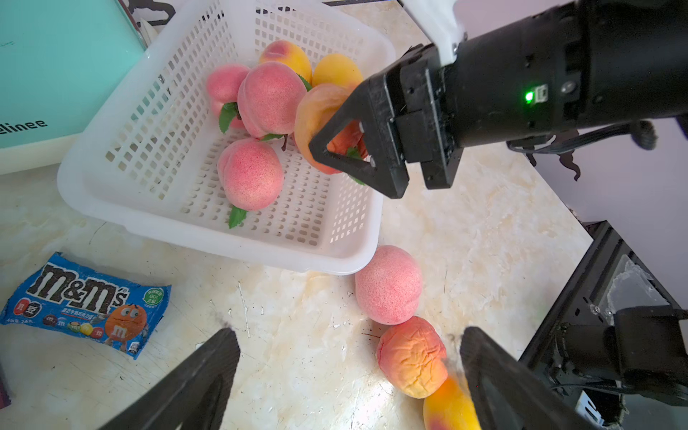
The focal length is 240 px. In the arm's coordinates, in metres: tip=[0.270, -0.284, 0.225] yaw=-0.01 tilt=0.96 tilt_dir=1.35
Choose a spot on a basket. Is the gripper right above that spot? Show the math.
Basket: pixel (223, 243)
Where the gripper would land: (295, 336)
Offset right in the picture ~ -0.073 m
Offset up in the picture ~ 0.064 m
Picture right, in the arm's axes = (cos(yaw), sin(yaw)) = (cos(-0.01), sin(-0.01)) = (1.000, -0.010)
Picture up, in the arm's axes = (-sin(yaw), cos(yaw)) = (0.010, 1.000)
Move = offset right * picture right + offset up * picture up = -0.073 * (1.000, -0.010) + 0.064 * (0.010, 1.000) = (-0.072, 0.065) m
Target = tip + move = (0.270, -0.284) + (-0.072, 0.065) = (0.198, -0.219) m
Length of the move = sqrt((-0.072)**2 + 0.065**2) = 0.097 m
Lined up (within 0.02 m)? 0.097 >= 0.02, so no
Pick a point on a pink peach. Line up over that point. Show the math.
Pink peach: pixel (388, 285)
Where the gripper would land: (295, 336)
Offset right in the picture ~ 0.086 m
Offset up in the picture ~ 0.046 m
Picture right, in the arm's axes = (cos(yaw), sin(yaw)) = (cos(-0.01), sin(-0.01)) = (1.000, -0.010)
Picture up, in the arm's axes = (-sin(yaw), cos(yaw)) = (0.010, 1.000)
Move = offset right * picture right + offset up * picture up = 0.086 * (1.000, -0.010) + 0.046 * (0.010, 1.000) = (0.086, 0.045) m
Target = tip + move = (0.270, -0.284) + (0.086, 0.045) = (0.356, -0.239) m
Length of the move = sqrt(0.086**2 + 0.045**2) = 0.097 m
Already lined up (within 0.02 m)? 0.097 >= 0.02, so no
